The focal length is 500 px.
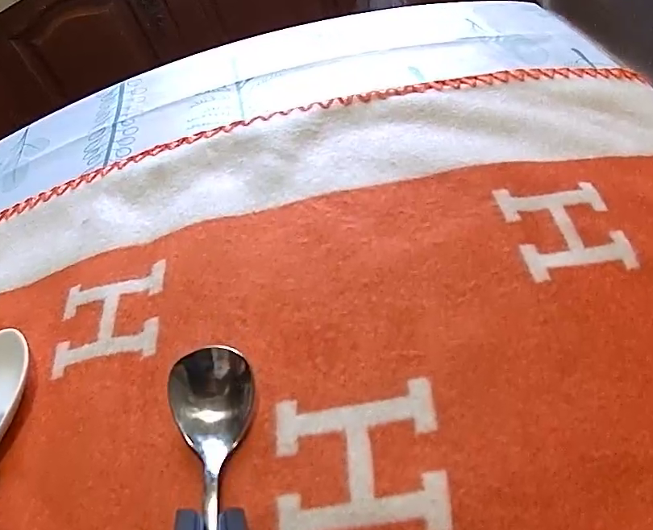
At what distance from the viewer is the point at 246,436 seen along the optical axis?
13.2cm

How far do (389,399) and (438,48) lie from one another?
0.24 metres

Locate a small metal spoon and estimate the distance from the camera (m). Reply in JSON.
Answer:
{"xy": [210, 395], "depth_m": 0.139}

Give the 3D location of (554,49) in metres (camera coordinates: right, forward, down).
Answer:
(0.151, 0.273, -0.145)

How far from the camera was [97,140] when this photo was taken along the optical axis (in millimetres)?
289

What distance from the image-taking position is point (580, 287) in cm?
14.9

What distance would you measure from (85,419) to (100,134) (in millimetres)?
214

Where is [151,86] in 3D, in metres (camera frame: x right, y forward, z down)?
(-0.116, 0.327, -0.135)

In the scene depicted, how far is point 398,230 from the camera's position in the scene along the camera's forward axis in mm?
177

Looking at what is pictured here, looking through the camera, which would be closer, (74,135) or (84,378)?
(84,378)

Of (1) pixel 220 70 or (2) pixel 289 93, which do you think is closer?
(2) pixel 289 93

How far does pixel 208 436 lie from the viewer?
0.13m

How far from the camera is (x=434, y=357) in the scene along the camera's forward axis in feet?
0.46

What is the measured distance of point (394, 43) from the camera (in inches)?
11.68

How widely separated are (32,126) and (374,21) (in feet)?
0.92

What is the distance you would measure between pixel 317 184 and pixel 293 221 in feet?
0.07

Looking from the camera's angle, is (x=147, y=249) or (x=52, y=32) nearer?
(x=147, y=249)

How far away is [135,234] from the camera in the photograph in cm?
20.3
